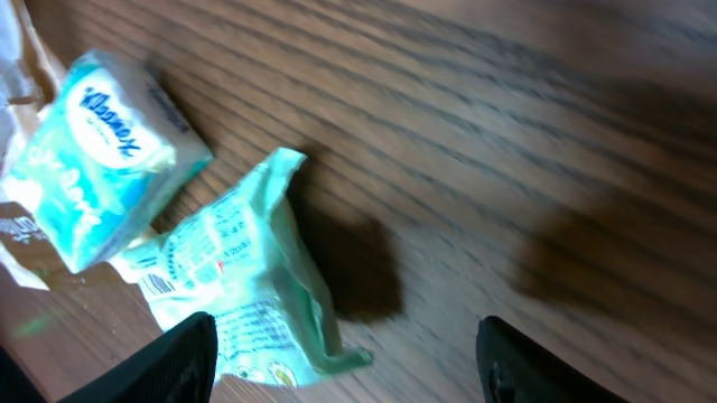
* **the teal packet near [115, 150] real width (inches):** 2.9
